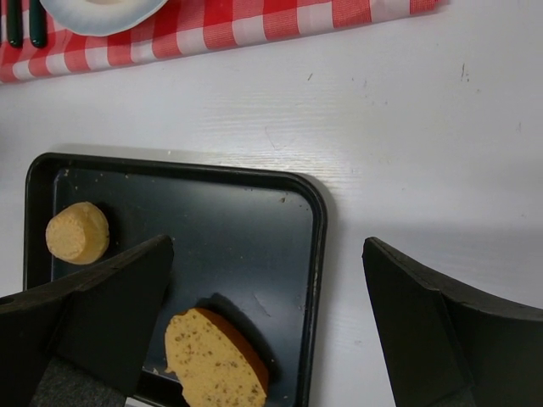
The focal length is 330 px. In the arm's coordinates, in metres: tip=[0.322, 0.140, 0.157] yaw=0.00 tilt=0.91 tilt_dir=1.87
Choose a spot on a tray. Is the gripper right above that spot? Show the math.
Tray: at (246, 220)
Where the gripper would land: (327, 223)
Gap right in the image ≈ -0.079 m
Gap up in the image ≈ -0.001 m
Image right, in the arm's axes = (cos(yaw), sin(yaw)) = (cos(0.00), sin(0.00)) = (1.000, 0.000)
Image up, in the arm's axes = (-sin(yaw), cos(yaw)) = (0.000, 1.000)
Move = gap right × image right + gap up × image up = -0.079 × (1.000, 0.000) + (-0.001) × (0.000, 1.000) = (-0.079, -0.001) m
Goal = tip + move = (0.322, 0.140) + (-0.079, -0.001) = (0.243, 0.139) m
Length of the move = √((-0.079)² + (-0.001)²) = 0.079 m
Lined up (within 0.02 m)? 0.079 ≥ 0.02, so no
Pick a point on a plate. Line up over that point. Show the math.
Plate: at (102, 13)
Where the gripper would land: (327, 223)
Gap right in the image ≈ -0.202 m
Gap up in the image ≈ 0.189 m
Image right, in the arm's axes = (cos(yaw), sin(yaw)) = (cos(0.00), sin(0.00)) = (1.000, 0.000)
Image up, in the arm's axes = (-sin(yaw), cos(yaw)) = (0.000, 1.000)
Move = gap right × image right + gap up × image up = -0.202 × (1.000, 0.000) + 0.189 × (0.000, 1.000) = (-0.202, 0.189) m
Goal = tip + move = (0.322, 0.140) + (-0.202, 0.189) = (0.120, 0.329) m
Length of the move = √((-0.202)² + 0.189²) = 0.277 m
Lined up before moving (within 0.02 m)? 0.277 ≥ 0.02, so no
